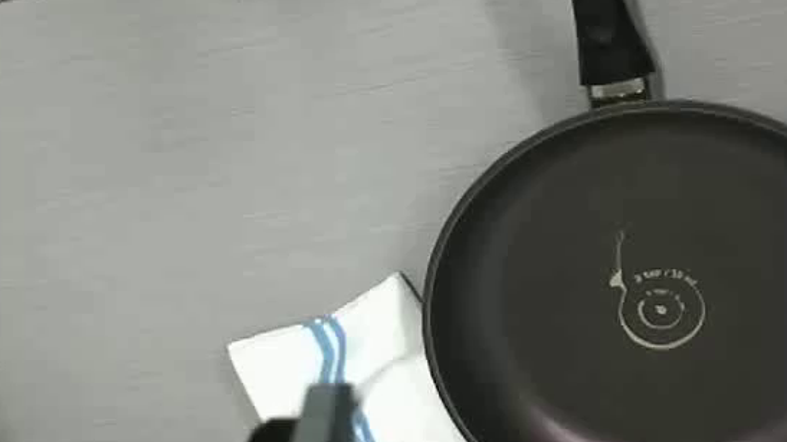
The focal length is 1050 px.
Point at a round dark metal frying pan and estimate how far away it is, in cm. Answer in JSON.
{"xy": [676, 320], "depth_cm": 73.2}
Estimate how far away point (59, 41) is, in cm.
76.7
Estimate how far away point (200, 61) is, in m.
0.745
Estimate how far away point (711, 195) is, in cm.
68.8
